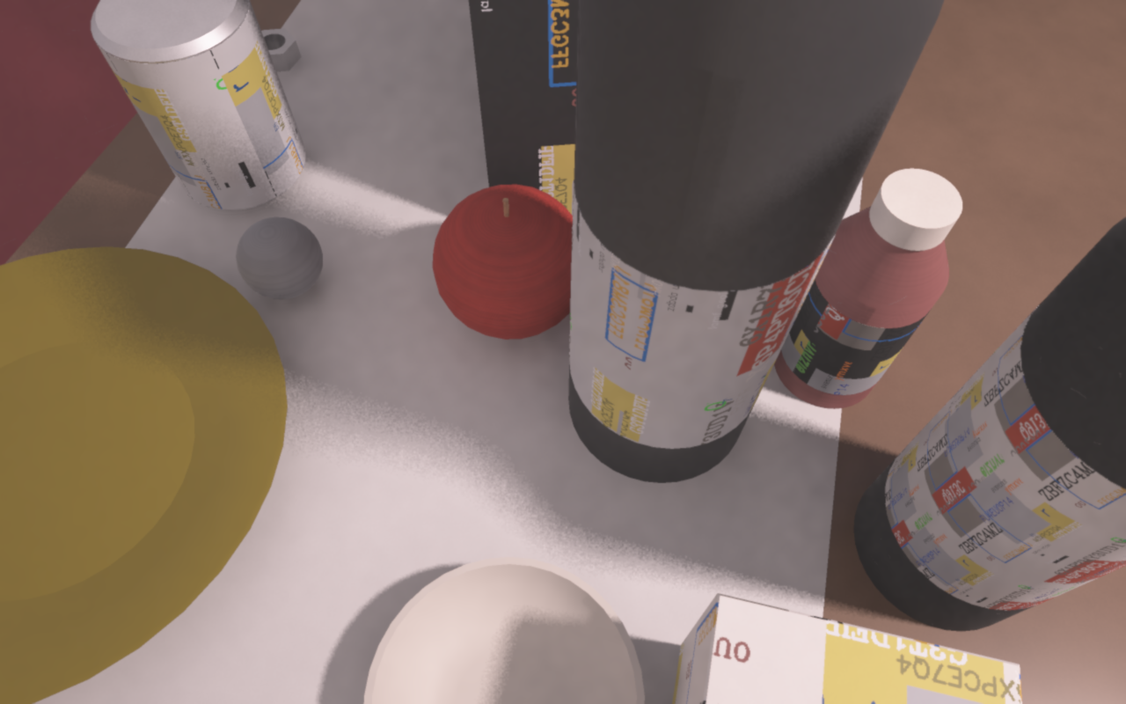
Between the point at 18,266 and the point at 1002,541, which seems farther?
the point at 18,266

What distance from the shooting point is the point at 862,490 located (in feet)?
1.197

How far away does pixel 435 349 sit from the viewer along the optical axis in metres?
0.403

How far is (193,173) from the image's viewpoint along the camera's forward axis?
1.384ft

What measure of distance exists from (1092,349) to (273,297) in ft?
1.155

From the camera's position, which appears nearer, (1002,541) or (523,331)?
(1002,541)

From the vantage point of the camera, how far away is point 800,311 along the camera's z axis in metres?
0.355

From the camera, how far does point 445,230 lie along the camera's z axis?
367mm

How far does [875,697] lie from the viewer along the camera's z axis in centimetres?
23.6

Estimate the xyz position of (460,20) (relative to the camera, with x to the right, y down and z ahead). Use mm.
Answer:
(-72, -231, 541)

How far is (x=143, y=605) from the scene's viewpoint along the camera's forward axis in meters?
0.320

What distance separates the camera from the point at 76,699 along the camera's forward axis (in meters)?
0.316

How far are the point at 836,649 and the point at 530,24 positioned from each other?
26.7 centimetres

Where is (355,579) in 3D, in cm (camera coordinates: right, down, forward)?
(-9.1, 10.0, 34.2)

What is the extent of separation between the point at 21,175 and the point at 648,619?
1915 millimetres

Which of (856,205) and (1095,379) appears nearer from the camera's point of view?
(1095,379)

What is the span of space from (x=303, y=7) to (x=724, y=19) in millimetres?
475
